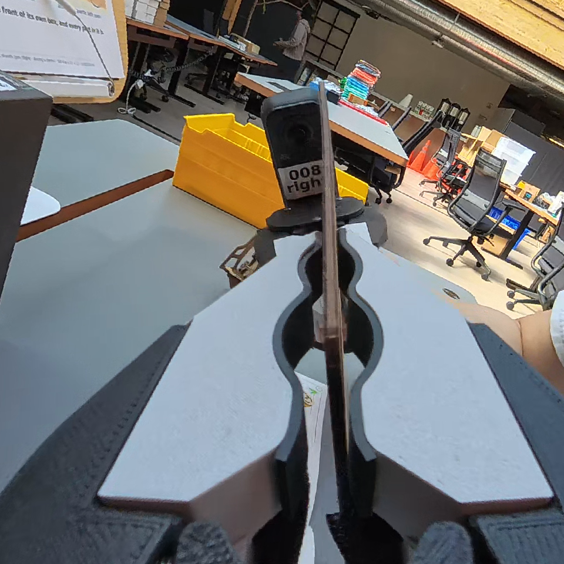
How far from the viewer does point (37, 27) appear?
386 mm

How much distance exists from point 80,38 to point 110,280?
0.697 ft

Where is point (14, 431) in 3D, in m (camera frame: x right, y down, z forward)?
(-0.146, 0.084, 0.286)

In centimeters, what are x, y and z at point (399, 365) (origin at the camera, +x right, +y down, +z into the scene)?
(2.2, 1.5, 8.4)

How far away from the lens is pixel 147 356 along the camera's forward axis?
92 mm

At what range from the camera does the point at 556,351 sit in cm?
44.1

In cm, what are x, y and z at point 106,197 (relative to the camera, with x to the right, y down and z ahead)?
(-20.5, -10.0, 59.8)

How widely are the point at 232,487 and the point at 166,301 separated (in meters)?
0.40

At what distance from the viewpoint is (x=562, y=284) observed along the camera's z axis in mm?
2789

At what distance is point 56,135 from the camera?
70.7cm

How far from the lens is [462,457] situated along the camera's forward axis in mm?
67

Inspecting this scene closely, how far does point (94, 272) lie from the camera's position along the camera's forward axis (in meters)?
0.45

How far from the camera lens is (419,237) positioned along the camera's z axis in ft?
14.70

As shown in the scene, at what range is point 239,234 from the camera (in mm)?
673
